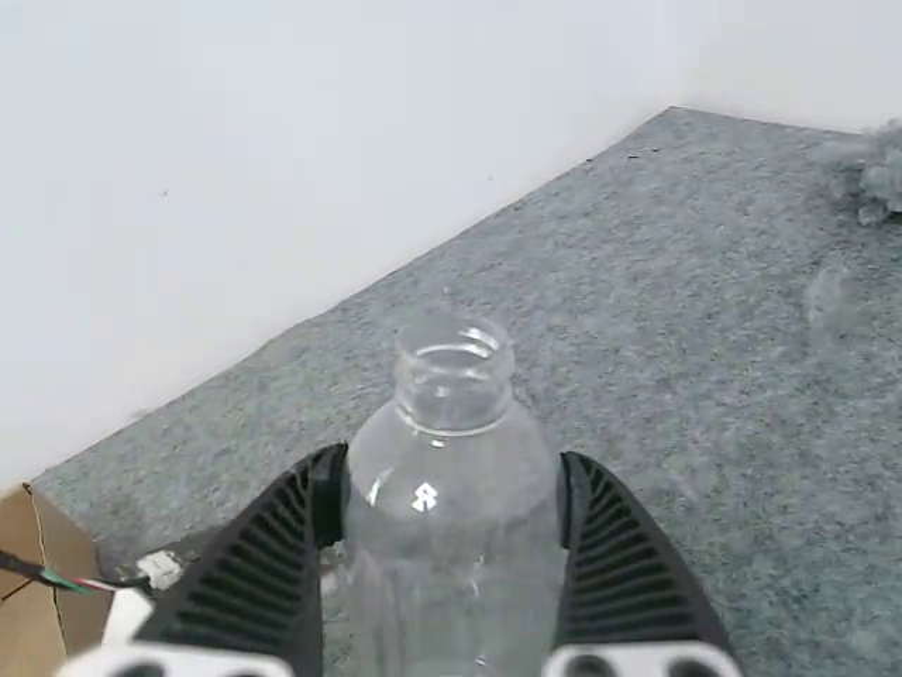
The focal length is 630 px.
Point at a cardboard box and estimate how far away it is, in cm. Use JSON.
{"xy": [42, 645], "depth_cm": 32.0}
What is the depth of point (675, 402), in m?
0.316
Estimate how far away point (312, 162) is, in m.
0.465
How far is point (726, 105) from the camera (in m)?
0.551
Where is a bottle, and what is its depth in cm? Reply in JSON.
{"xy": [453, 532], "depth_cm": 11.4}
